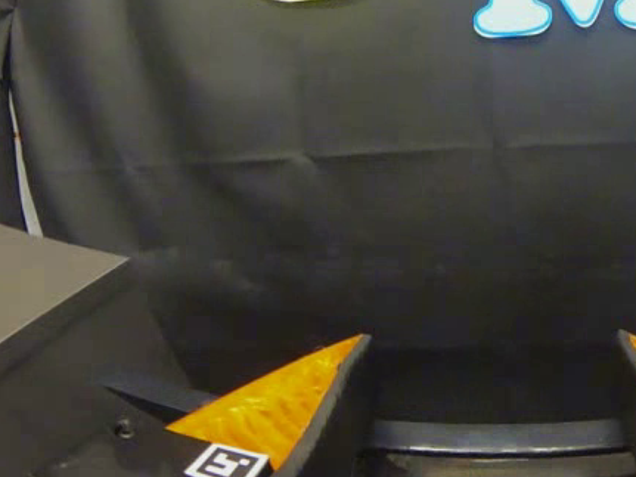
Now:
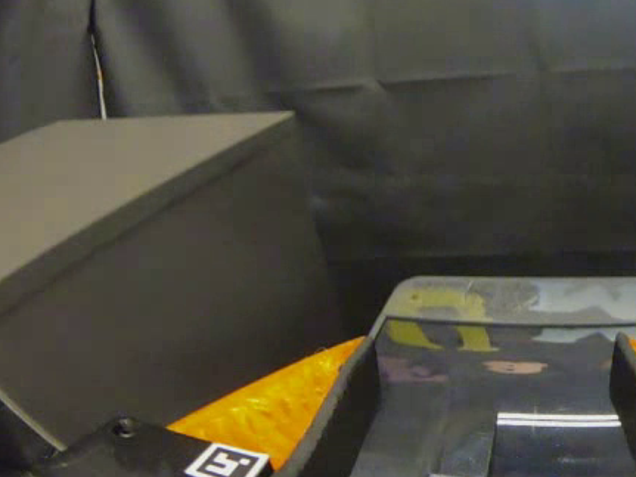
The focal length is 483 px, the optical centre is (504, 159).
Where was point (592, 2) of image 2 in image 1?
[558, 59]
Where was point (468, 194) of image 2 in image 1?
[414, 283]
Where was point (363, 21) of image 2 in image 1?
[289, 81]
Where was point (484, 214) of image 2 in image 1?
[433, 306]
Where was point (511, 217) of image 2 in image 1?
[464, 310]
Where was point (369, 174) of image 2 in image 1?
[301, 259]
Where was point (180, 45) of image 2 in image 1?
[95, 103]
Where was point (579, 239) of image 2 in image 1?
[543, 333]
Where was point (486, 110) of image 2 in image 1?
[431, 189]
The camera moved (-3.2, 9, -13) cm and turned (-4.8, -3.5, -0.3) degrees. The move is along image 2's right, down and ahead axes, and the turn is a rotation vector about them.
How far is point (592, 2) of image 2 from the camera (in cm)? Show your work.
Match in image 1: (558, 59)
Lens distortion: too large to triangulate
Estimated depth ≈ 76.6 cm
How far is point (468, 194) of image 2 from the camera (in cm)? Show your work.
Match in image 1: (414, 283)
Lens distortion: too large to triangulate
Estimated depth ≈ 88.9 cm
